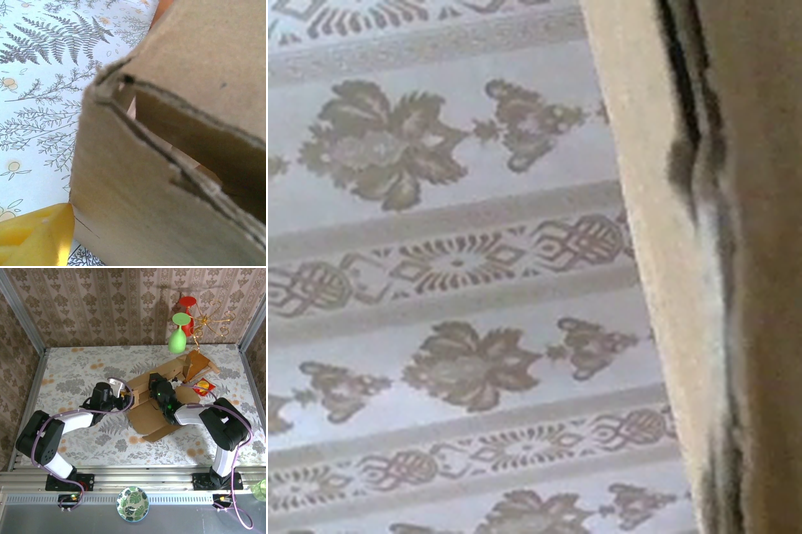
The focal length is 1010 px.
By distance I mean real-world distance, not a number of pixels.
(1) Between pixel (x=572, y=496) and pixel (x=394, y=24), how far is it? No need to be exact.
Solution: Around 32 centimetres.
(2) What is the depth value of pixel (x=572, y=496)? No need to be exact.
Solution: Around 63 centimetres.
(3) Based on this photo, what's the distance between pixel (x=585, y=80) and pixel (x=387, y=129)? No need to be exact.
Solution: Around 9 centimetres.
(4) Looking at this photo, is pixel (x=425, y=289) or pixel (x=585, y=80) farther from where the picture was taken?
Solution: Pixel (x=425, y=289).
